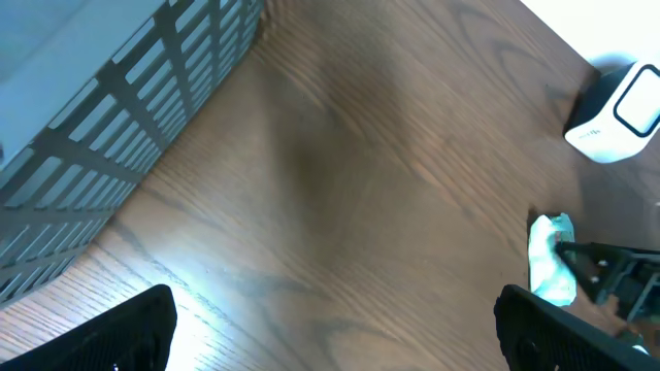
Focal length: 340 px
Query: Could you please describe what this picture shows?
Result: A gripper's two dark fingertips reach in over a brown wood-grain surface, with a grey slatted basket at the left and, at the right, a white and black device, a pale green packet and a black mechanical part.
Query: depth from camera for the scanner at pixel [619, 113]
Answer in cm. No need to be exact.
Result: 45
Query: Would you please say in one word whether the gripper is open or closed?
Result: Open
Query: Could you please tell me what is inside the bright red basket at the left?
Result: The basket at the left is grey rather than red, and its contents can't be seen.
Query: Pick the farther one: the spot at [234, 206] or the packet at pixel [546, 262].
Result: packet at pixel [546, 262]
